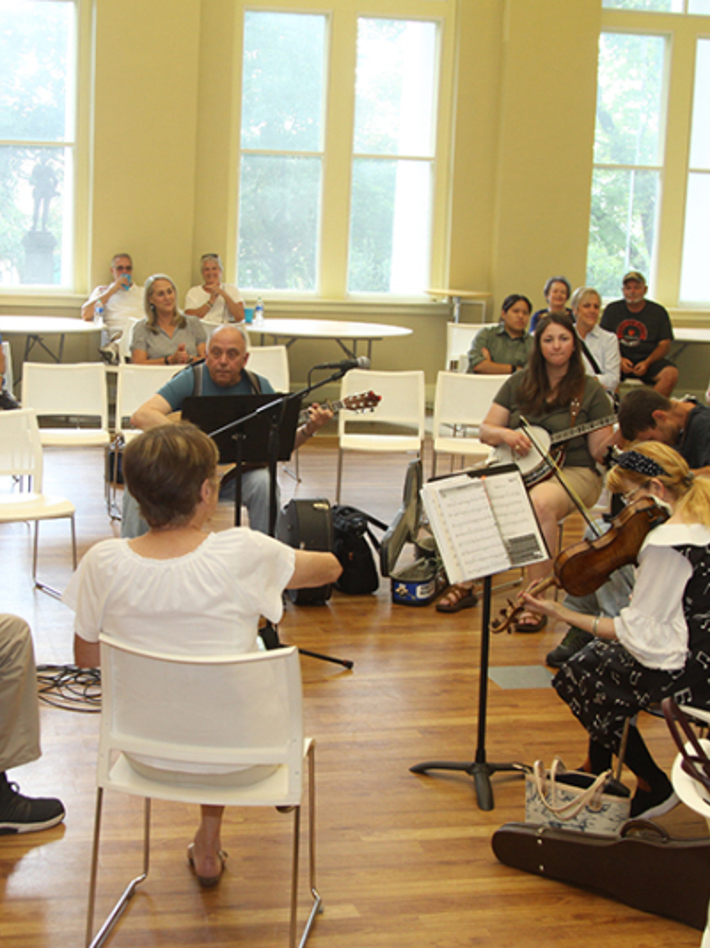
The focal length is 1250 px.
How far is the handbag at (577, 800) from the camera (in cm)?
313.1
